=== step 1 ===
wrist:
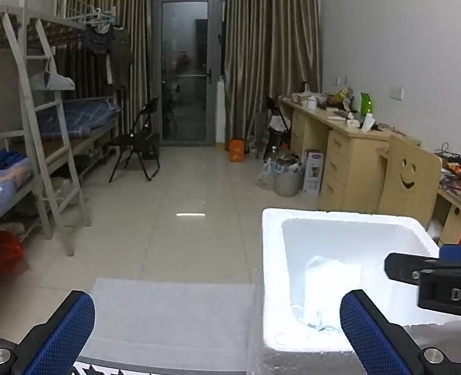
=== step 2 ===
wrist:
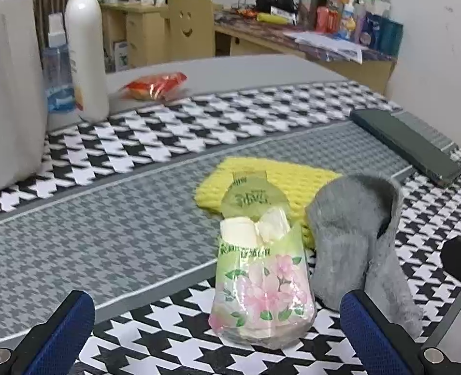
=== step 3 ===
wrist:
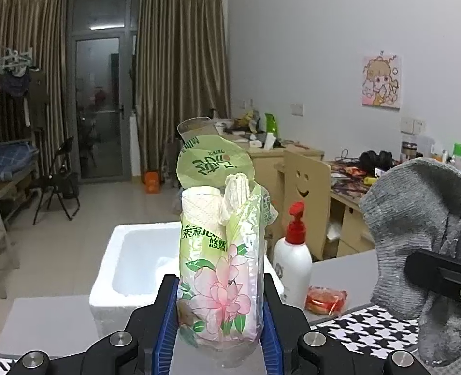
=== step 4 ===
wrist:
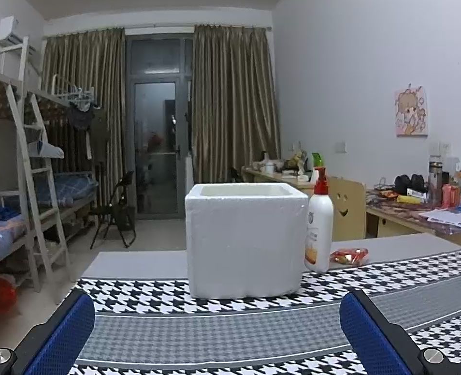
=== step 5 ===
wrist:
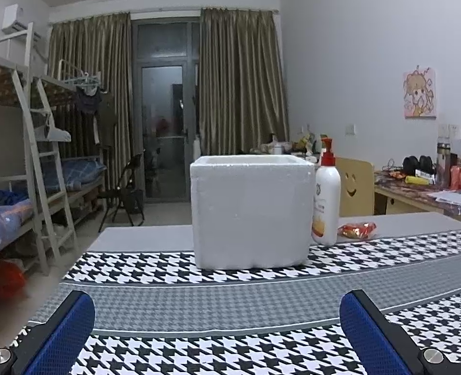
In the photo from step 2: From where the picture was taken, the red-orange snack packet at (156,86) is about 0.34 meters away.
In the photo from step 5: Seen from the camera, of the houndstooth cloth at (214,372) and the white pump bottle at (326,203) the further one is the white pump bottle.
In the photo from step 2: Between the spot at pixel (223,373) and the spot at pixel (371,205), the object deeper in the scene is the spot at pixel (371,205).
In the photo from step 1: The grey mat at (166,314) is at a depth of 0.35 meters.
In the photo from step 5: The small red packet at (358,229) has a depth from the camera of 0.55 meters.
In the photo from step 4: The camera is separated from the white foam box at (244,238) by 0.42 meters.
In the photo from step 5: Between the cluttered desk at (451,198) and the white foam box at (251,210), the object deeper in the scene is the cluttered desk.
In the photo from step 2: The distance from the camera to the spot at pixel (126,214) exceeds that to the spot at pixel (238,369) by 0.07 meters.
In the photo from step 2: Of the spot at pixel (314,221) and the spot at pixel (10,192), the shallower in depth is the spot at pixel (314,221).
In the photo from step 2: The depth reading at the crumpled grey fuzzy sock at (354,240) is 0.16 meters.
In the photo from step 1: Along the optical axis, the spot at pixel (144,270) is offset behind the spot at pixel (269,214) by 1.26 meters.
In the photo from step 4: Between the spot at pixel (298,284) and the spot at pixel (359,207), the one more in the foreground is the spot at pixel (298,284).
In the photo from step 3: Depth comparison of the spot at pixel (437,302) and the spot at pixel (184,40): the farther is the spot at pixel (184,40).
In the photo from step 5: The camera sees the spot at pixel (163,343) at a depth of 0.26 meters.
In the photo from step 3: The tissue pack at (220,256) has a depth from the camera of 0.11 meters.
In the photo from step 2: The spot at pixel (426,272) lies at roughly 0.18 meters from the camera.
